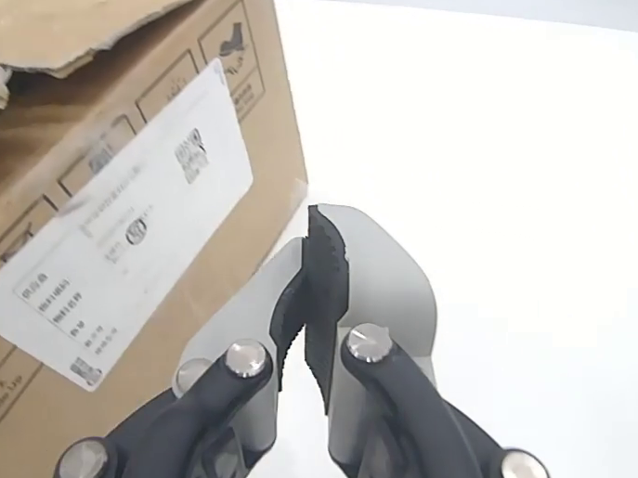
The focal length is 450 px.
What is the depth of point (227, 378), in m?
0.081
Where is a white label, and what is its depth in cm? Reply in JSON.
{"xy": [110, 230], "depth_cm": 16.5}
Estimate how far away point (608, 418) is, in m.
0.214
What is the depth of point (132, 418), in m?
0.080
